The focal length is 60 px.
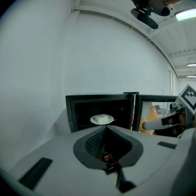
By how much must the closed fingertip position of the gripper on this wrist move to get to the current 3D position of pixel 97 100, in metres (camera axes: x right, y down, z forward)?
(-0.026, -0.043, 0.158)

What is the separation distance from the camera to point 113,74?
0.757 meters

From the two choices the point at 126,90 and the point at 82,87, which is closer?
the point at 82,87

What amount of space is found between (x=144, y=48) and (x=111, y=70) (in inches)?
46.86

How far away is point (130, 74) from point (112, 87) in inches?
16.28

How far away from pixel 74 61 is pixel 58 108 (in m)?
0.593

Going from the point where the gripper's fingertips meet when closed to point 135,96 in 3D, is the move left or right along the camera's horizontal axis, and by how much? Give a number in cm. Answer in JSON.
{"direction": "right", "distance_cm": 18.6}

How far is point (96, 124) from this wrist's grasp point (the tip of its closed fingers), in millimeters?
229

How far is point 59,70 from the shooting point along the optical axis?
0.599 metres

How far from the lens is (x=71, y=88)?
0.656 meters

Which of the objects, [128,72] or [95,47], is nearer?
[95,47]

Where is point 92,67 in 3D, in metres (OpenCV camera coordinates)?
(-0.074, -0.391, 0.690)

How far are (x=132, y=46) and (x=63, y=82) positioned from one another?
1393mm

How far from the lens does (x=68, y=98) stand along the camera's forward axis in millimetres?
237

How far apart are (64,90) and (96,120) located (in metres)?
0.530

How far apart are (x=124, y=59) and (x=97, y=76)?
571 millimetres

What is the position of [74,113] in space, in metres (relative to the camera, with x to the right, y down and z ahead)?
(-0.105, 0.066, 0.249)

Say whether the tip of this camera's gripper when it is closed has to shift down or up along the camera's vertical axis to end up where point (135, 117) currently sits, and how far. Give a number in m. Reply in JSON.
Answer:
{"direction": "down", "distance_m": 0.065}

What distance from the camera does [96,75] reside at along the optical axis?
2.330 ft

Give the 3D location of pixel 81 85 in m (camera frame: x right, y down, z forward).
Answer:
(-0.196, -0.147, 0.682)

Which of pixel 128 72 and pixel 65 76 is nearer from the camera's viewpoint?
pixel 65 76

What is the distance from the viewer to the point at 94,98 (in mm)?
261

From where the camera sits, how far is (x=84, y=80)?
68.2cm

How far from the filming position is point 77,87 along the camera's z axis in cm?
67.1

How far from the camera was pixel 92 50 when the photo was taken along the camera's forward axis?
66.3 centimetres
